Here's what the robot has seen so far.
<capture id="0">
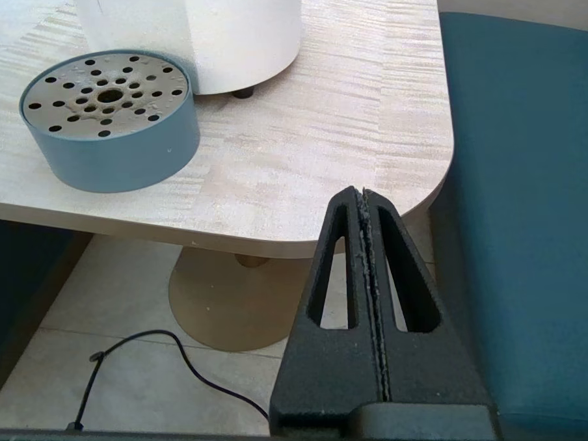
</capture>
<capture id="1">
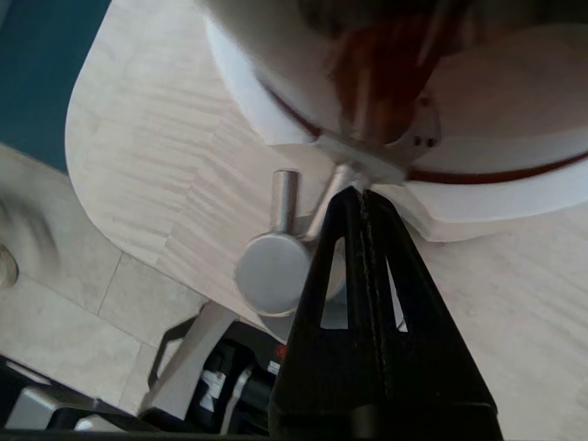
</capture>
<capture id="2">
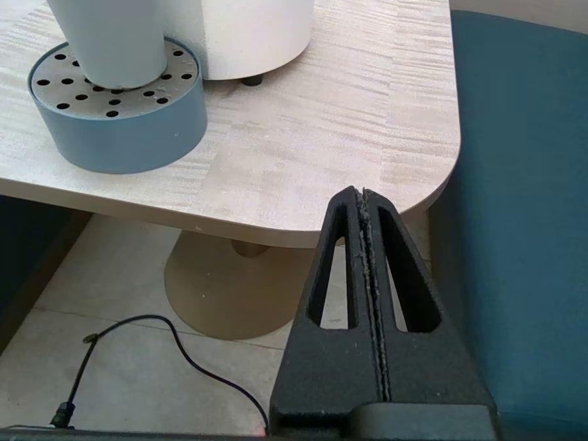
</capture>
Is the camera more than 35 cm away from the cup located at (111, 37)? no
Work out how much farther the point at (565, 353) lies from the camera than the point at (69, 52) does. about 22.0 cm
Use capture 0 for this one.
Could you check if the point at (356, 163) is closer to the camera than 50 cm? yes
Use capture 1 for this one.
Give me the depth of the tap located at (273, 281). about 12.7 cm
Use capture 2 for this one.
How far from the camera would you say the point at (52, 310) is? about 103.5 cm
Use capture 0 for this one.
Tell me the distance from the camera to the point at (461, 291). about 69.8 cm
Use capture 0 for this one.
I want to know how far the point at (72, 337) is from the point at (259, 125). about 88.9 cm
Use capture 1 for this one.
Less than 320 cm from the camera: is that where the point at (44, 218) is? yes
